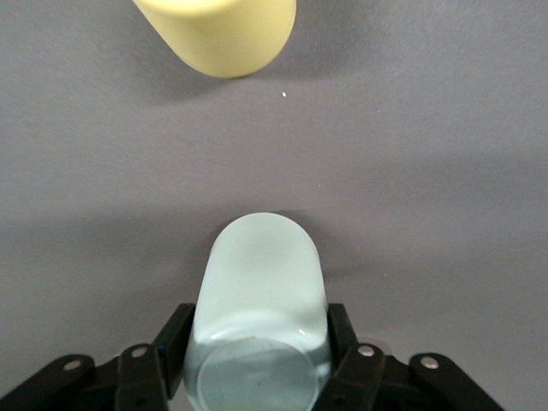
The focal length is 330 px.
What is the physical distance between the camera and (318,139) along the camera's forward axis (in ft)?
0.640

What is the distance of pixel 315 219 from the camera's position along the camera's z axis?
0.207 metres

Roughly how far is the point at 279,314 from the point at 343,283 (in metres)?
0.107

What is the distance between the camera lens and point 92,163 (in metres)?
0.194

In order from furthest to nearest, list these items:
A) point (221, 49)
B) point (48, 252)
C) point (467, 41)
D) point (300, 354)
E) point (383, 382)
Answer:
point (48, 252) → point (467, 41) → point (221, 49) → point (300, 354) → point (383, 382)

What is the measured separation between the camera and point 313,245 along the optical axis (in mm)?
198

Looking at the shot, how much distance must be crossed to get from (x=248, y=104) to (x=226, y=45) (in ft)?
0.167

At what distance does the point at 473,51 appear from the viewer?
0.185 meters

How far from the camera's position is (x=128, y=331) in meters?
0.222

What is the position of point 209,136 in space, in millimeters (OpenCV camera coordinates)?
(-39, -41, 193)

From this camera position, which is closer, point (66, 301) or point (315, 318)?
point (315, 318)

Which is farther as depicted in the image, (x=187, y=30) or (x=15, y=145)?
(x=15, y=145)

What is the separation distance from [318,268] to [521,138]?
0.482 feet

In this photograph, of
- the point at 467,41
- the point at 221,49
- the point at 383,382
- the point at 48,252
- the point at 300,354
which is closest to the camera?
the point at 383,382

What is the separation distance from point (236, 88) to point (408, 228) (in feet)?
0.445

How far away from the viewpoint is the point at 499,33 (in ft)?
0.602

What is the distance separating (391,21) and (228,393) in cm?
19.8

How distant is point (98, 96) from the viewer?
186 millimetres

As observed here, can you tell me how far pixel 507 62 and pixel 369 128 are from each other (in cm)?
8.6

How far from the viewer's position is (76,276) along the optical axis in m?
0.212

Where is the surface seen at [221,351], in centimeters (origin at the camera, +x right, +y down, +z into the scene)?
(-2.0, 5.2, 11.8)

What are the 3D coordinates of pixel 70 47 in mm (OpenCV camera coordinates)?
(-112, -87, 179)

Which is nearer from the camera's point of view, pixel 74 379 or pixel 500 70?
pixel 74 379
